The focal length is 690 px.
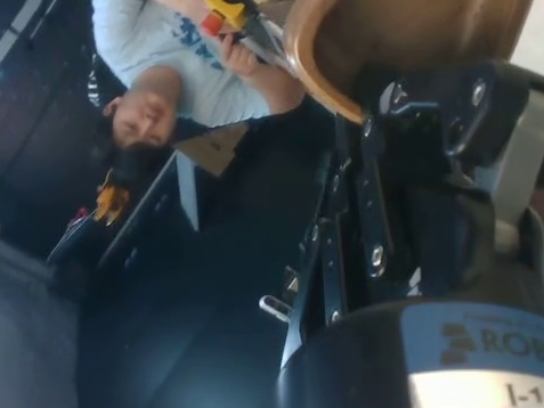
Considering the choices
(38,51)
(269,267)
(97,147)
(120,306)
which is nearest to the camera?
(97,147)

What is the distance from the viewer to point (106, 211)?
10.406 ft

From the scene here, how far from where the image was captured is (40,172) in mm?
4594

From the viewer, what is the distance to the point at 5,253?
14.670 feet

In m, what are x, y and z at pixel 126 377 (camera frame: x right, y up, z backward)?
(-0.706, -0.843, -3.404)

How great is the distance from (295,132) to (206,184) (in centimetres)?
63.7

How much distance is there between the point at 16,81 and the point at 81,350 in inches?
68.00

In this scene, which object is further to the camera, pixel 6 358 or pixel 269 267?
pixel 6 358

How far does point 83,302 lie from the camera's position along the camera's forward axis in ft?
15.181

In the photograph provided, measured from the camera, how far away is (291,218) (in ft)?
10.075

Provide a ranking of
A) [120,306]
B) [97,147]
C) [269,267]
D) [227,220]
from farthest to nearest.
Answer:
1. [120,306]
2. [227,220]
3. [269,267]
4. [97,147]

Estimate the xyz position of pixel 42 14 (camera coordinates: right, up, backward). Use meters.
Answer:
(-1.415, 1.175, -4.351)

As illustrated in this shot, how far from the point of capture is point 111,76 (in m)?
2.062

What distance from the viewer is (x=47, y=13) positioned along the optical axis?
171.61 inches

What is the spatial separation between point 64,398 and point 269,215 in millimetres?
1480

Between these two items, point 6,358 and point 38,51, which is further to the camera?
point 38,51

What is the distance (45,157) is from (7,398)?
1.764m

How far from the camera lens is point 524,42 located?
561 millimetres

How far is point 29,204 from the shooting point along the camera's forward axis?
461.0 cm

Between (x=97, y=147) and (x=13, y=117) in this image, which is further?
(x=13, y=117)

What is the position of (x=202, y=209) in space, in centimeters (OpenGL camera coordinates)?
(-37.2, -2.7, -371.2)

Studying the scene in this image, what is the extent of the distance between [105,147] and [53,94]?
2.862 meters

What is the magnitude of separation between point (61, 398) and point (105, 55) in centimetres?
229.6
